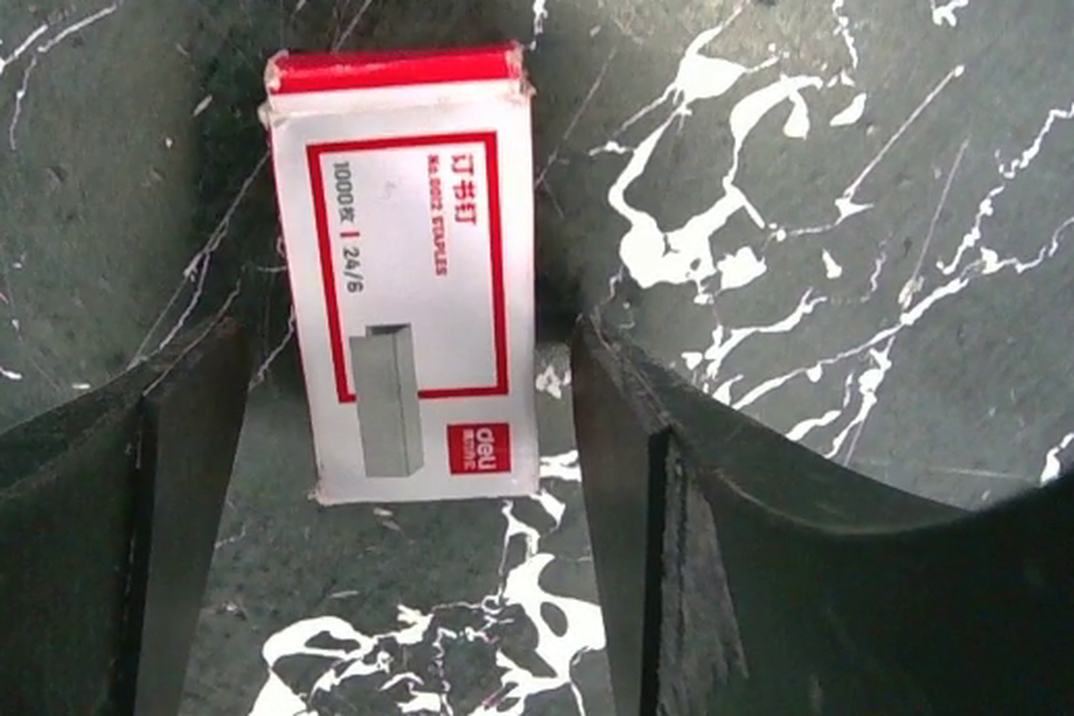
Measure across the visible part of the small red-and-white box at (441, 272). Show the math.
Physical size ≈ 3.6 cm
Edge pixels: (289, 278), (532, 269)
Size in the image = √((532 − 289)² + (278 − 269)²) = 243 px
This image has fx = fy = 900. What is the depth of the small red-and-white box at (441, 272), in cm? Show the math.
Depth = focal length × physical size / size in the image = 900 × 3.6 / 243 = 13.3 cm
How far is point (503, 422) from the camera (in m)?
0.14
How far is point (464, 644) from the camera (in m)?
0.18
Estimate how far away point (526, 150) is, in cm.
12.7
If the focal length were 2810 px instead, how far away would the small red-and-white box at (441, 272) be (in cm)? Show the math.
Depth = focal length × physical size / size in the image = 2810 × 3.6 / 243 = 41.6 cm
